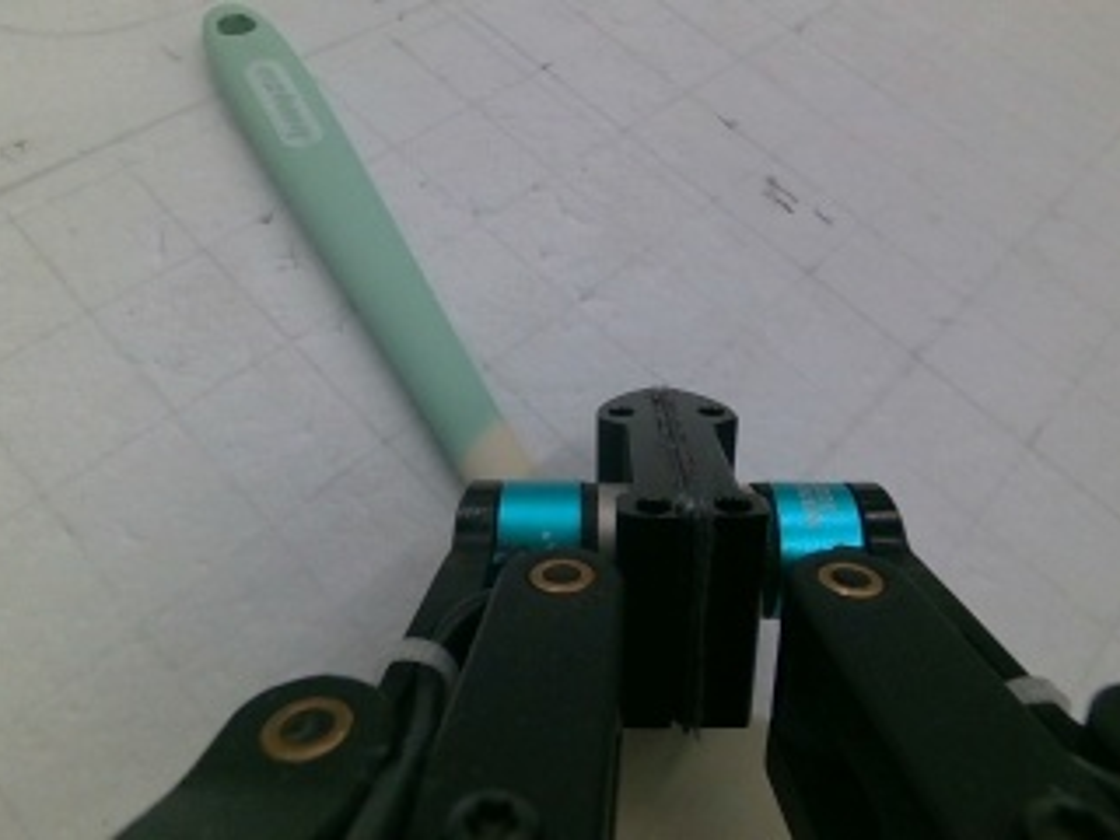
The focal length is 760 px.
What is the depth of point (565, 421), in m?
0.12
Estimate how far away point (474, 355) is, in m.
0.12
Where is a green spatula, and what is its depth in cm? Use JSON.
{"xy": [355, 246], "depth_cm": 12.9}
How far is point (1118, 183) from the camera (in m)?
0.17
